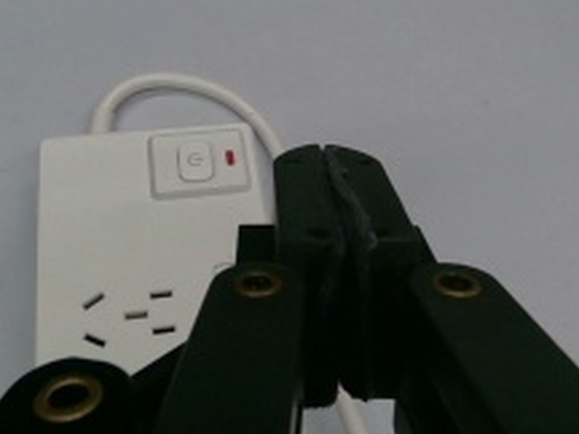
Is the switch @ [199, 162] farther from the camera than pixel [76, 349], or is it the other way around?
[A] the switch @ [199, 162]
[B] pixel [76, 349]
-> A
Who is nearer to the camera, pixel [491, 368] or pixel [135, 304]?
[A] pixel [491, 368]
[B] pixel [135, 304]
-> A
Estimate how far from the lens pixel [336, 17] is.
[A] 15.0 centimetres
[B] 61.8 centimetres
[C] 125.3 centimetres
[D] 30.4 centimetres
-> D
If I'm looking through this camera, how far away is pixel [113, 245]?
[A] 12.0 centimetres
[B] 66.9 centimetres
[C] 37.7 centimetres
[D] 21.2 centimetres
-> D
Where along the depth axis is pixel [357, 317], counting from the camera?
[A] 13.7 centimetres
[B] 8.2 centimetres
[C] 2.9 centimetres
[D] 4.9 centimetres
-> B
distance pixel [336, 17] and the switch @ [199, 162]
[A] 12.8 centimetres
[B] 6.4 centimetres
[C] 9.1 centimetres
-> A
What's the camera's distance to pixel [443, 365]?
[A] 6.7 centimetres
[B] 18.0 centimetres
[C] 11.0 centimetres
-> A
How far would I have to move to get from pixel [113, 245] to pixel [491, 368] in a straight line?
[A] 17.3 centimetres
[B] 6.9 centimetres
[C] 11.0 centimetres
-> A
